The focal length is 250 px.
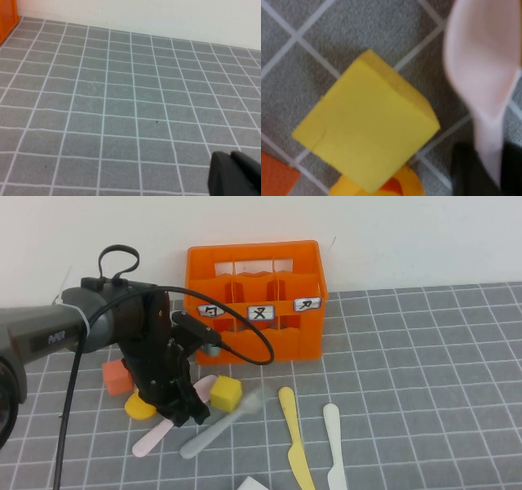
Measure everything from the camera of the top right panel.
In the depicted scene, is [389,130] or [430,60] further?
[430,60]

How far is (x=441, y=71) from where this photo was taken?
0.13 m

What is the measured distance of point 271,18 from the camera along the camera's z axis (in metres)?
0.12

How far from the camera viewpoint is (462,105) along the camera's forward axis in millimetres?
130

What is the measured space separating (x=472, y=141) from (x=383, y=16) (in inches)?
3.19

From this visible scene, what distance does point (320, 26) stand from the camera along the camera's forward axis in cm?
12.3

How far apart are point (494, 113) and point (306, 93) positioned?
0.09m

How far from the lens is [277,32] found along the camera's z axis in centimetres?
12.4

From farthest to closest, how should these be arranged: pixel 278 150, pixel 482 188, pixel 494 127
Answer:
pixel 278 150, pixel 494 127, pixel 482 188

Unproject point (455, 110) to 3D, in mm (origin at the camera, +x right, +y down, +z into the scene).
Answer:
(35, 5, 131)

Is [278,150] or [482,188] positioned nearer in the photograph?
[482,188]

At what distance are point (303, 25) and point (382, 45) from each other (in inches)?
1.59

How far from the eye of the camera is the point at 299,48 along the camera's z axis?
125 millimetres

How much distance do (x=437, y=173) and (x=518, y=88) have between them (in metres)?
0.06

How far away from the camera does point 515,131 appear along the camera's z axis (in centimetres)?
13.3

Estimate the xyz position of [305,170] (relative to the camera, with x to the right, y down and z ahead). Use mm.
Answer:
(-48, 40, 142)

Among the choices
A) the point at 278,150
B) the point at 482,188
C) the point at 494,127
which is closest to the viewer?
the point at 482,188

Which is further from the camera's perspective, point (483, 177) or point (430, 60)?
point (430, 60)

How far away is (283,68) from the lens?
0.420 feet

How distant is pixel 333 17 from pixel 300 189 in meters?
0.10

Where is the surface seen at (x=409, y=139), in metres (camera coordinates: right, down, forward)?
(0.007, 0.014, 0.093)

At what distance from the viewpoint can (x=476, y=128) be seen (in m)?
0.11
